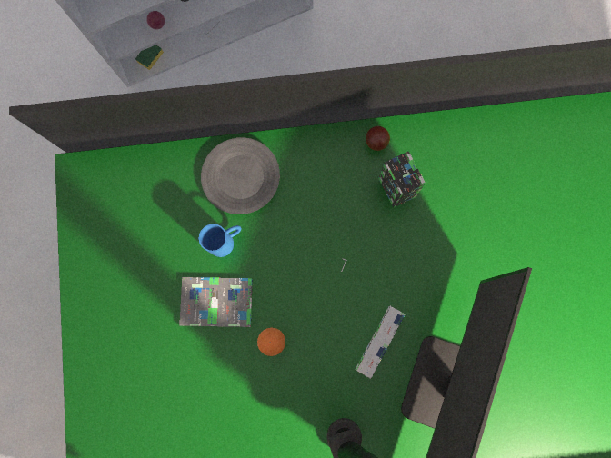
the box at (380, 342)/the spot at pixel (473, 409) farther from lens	the box at (380, 342)
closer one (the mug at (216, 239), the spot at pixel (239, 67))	the mug at (216, 239)
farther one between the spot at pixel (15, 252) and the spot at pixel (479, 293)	the spot at pixel (15, 252)
